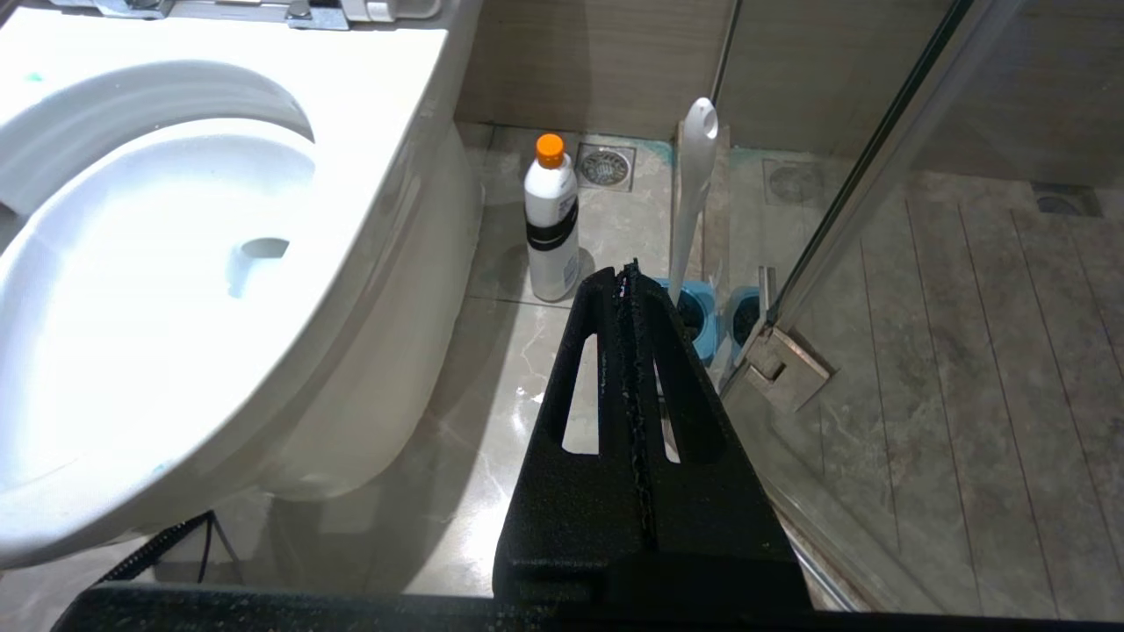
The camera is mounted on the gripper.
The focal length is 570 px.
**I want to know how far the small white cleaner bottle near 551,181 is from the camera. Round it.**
64 cm

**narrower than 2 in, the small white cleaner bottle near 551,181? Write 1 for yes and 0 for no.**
0

